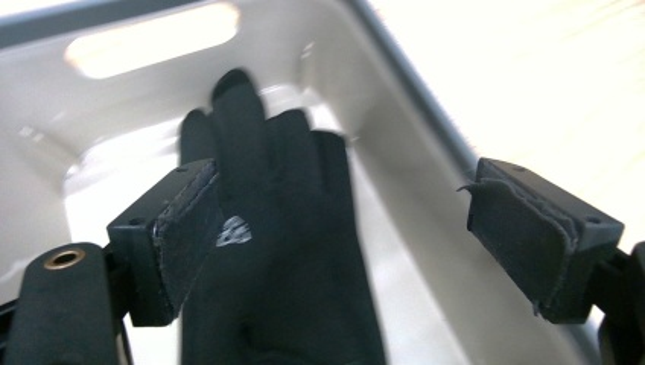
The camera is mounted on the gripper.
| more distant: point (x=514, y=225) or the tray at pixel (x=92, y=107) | The tray at pixel (x=92, y=107). |
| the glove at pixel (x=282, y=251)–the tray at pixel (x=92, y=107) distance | 14.6 cm. |
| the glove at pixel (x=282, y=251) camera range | 20.5 cm. |
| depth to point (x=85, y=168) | 21.1 cm. |
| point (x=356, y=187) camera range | 22.4 cm. |
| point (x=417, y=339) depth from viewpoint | 19.1 cm. |
